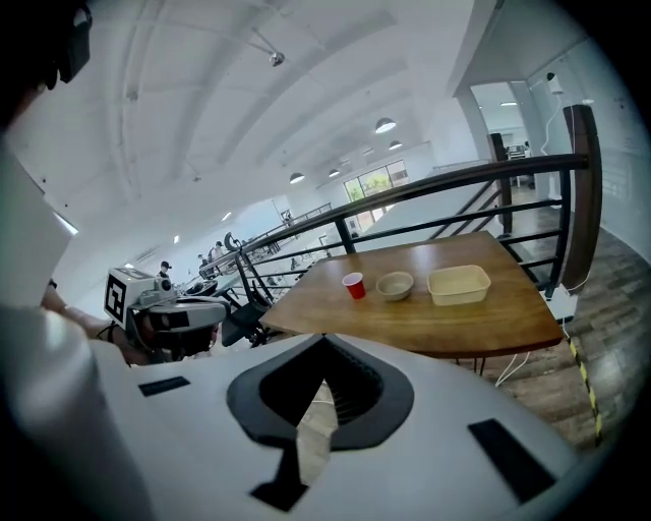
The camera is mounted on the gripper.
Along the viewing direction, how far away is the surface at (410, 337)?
12.1 inches
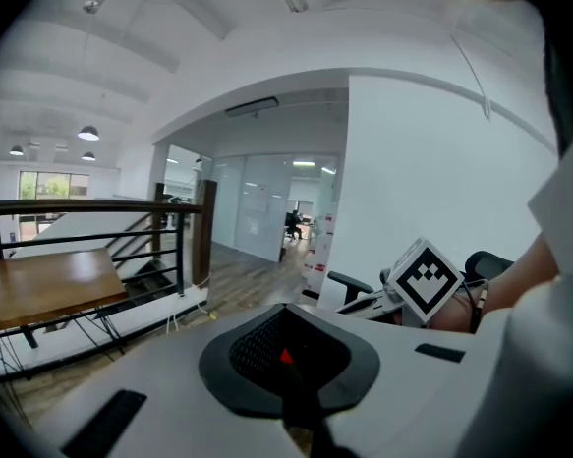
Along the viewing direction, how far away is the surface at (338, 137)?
98.8 inches
